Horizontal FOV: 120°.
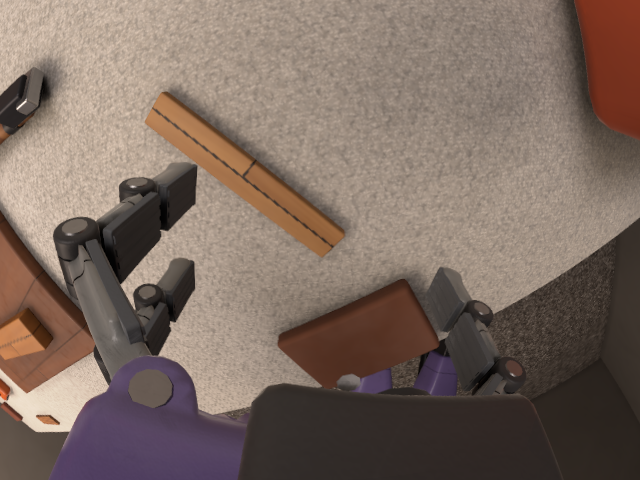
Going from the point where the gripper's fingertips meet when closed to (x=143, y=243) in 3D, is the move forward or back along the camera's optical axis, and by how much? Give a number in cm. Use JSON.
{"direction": "back", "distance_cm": 6.1}

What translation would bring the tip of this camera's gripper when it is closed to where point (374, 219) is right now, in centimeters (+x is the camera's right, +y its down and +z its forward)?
(5.0, -2.8, 11.5)

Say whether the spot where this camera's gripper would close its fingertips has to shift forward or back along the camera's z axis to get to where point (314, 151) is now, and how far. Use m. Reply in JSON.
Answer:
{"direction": "forward", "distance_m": 0.085}

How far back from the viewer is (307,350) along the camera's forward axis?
325 mm

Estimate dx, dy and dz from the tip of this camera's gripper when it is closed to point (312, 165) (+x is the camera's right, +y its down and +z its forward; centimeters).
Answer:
(-0.5, -7.0, 9.1)

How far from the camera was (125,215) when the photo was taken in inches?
3.19

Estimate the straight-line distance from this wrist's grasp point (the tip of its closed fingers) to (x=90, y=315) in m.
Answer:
0.113

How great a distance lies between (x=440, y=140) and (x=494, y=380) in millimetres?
197

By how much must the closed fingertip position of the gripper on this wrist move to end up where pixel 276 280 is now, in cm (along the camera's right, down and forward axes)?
(-4.3, 3.1, 15.0)

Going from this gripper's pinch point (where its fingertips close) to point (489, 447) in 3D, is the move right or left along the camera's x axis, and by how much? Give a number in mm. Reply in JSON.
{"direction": "right", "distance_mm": 16}

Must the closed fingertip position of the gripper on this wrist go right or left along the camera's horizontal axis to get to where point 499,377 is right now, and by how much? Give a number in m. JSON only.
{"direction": "right", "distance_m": 0.068}

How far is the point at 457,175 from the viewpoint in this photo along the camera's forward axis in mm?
245

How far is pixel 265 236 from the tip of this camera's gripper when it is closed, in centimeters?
13.5

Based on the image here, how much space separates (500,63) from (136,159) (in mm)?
331

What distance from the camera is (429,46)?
19.3 centimetres

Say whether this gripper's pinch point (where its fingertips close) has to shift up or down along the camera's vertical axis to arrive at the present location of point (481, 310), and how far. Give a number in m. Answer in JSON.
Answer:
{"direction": "down", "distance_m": 0.023}

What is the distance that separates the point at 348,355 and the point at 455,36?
0.332m

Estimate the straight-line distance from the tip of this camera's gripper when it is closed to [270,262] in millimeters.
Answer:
148

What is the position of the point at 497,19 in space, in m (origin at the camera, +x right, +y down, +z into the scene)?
(0.145, -0.180, 0.174)

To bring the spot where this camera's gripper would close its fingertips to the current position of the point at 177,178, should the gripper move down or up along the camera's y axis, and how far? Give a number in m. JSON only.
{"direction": "up", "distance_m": 0.034}
